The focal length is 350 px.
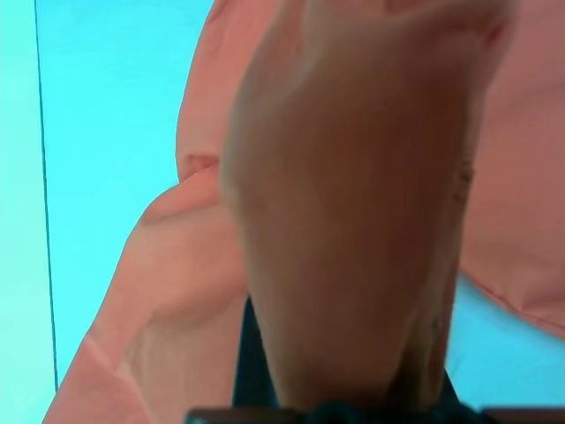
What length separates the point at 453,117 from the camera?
0.09 metres

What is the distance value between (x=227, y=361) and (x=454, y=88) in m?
0.10

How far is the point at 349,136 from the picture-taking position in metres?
0.08

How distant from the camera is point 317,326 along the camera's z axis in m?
0.06

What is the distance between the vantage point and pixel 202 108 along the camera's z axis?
0.413 feet

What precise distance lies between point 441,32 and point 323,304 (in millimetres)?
78

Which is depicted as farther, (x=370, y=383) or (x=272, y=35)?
(x=272, y=35)

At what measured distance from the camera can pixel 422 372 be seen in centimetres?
5.8

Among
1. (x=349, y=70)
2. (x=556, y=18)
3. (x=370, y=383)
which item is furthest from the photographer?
(x=556, y=18)

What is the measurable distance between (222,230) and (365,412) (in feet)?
0.24

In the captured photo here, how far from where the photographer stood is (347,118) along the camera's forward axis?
7.8 cm

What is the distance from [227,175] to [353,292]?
0.178 feet

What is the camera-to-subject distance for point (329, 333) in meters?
0.06

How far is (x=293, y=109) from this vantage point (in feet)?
0.27

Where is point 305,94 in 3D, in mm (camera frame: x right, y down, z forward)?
(6, -27, 82)

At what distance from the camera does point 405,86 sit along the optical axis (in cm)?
8.0

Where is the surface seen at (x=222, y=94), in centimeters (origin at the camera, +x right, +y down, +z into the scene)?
(-2.0, -4.1, 12.2)

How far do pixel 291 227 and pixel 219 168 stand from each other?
4.9cm

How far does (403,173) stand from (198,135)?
7.8 centimetres

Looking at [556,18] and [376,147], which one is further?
[556,18]

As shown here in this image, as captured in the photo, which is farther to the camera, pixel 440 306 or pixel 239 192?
pixel 239 192

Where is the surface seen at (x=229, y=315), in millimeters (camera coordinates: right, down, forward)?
(-17, 35, 115)

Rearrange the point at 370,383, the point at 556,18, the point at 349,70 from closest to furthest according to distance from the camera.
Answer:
the point at 370,383 → the point at 349,70 → the point at 556,18
